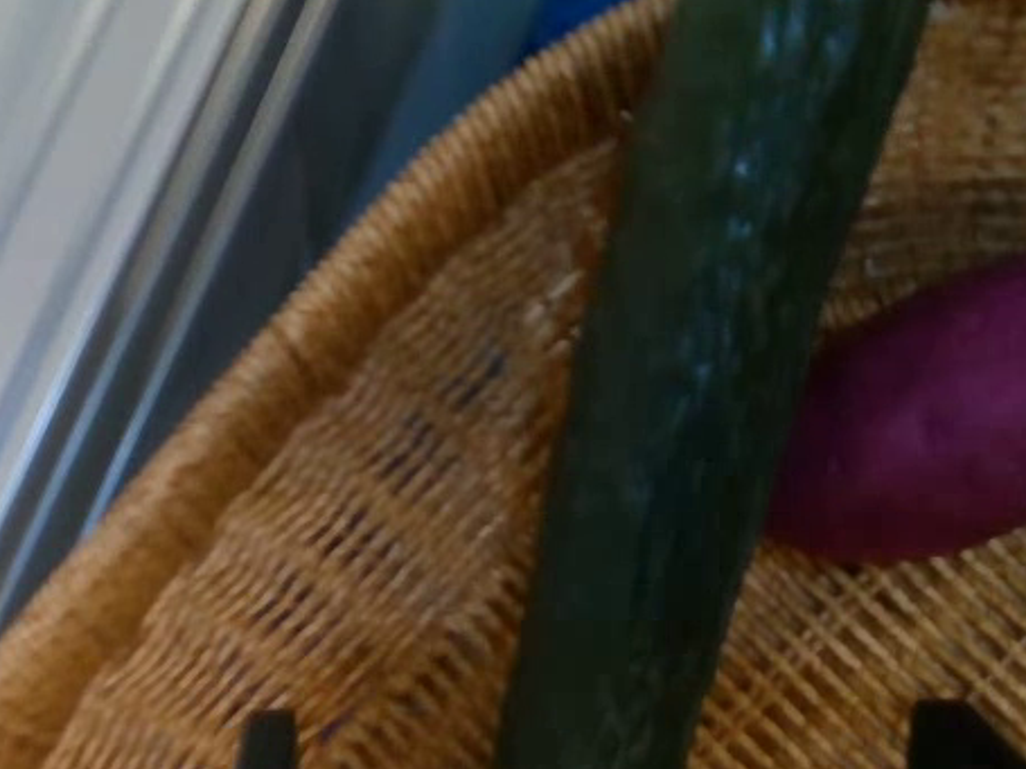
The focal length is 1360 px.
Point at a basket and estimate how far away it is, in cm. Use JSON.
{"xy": [319, 555], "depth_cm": 28.8}
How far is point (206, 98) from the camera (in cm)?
39.8
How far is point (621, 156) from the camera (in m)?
0.264
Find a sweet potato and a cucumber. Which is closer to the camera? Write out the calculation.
Sweet potato: pixel (923, 449), depth ≈ 23.7 cm
Cucumber: pixel (763, 118), depth ≈ 21.3 cm
Compare the depths: 21.3 < 23.7
Closer: cucumber
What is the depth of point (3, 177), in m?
0.401
